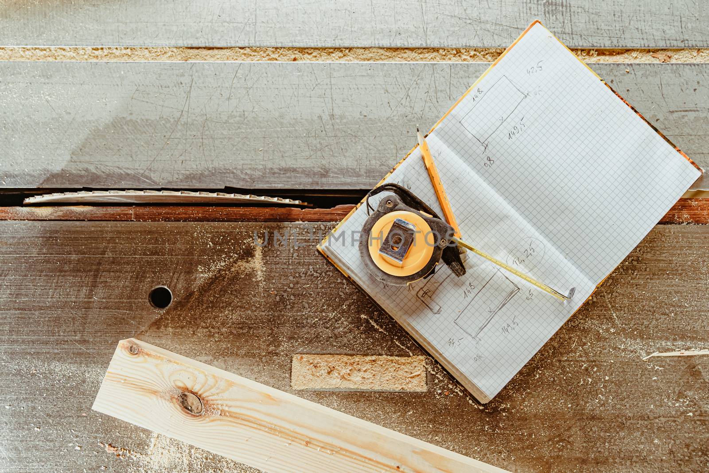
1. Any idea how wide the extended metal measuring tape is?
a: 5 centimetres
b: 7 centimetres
b
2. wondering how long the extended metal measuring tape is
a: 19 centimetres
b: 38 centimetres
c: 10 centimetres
a
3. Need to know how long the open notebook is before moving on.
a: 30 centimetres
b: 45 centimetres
a
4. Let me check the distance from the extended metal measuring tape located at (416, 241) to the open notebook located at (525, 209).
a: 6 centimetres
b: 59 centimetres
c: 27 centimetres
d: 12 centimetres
d
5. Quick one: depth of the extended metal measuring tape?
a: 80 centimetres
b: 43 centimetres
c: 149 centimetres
b
